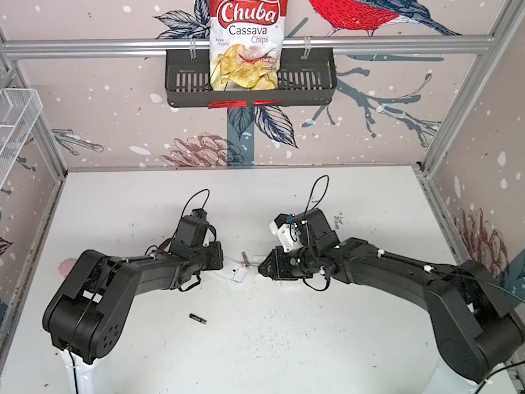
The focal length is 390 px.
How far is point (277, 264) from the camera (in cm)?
81.7
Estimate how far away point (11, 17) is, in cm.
91.6
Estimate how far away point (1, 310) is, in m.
0.96
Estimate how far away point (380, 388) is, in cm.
82.3
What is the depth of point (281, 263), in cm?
82.7
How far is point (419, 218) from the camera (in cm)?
112.4
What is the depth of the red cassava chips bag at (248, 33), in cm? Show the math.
Real size ≈ 17.2 cm
Endpoints: (210, 33), (286, 33)
Size in pixels = 286 − 210 = 76 px
Depth = focal length × real size ÷ size in pixels = 390 × 17.2 ÷ 76 = 88.3 cm
